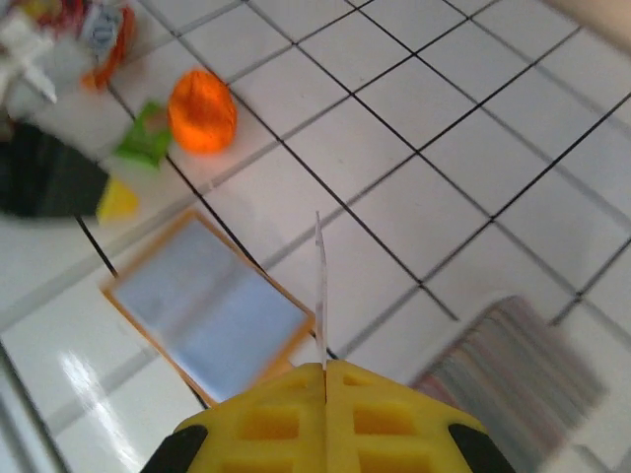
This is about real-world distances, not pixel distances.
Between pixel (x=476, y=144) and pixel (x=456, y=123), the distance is 3.1 centimeters.
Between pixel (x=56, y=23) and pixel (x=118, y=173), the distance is 18.0 centimeters.
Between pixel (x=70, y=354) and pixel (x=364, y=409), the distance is 32.3 centimeters.
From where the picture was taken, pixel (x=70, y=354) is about 31.1 centimeters away.
